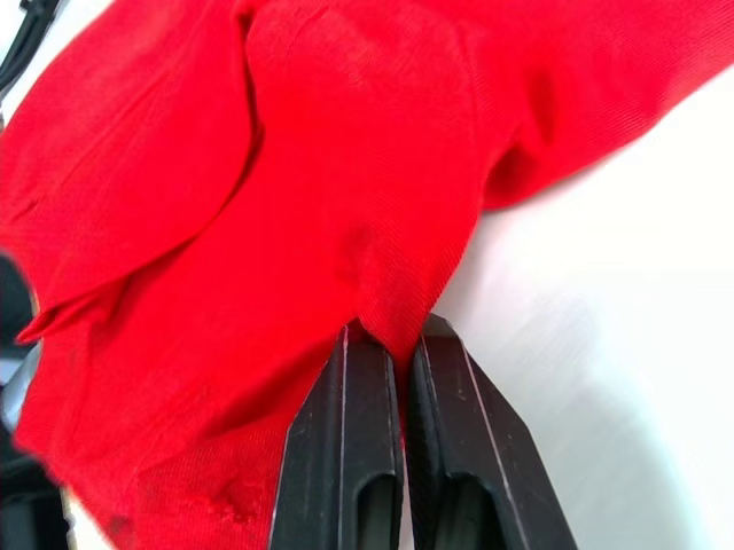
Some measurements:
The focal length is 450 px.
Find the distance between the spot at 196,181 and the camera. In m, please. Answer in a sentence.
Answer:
The spot at 196,181 appears at a camera distance of 0.136 m.
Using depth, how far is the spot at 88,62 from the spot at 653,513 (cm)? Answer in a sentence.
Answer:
The Euclidean distance from the spot at 88,62 to the spot at 653,513 measures 22.9 cm.
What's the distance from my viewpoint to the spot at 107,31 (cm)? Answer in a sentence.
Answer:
The estimated depth of the spot at 107,31 from the camera is 18.0 cm.
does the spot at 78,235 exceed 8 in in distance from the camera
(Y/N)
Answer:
N
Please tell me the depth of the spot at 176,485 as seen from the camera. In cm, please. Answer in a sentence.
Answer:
In camera coordinates, the spot at 176,485 has a depth of 9.7 cm.
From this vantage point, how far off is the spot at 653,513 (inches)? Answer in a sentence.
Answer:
In this image, the depth of the spot at 653,513 is roughly 3.1 in.
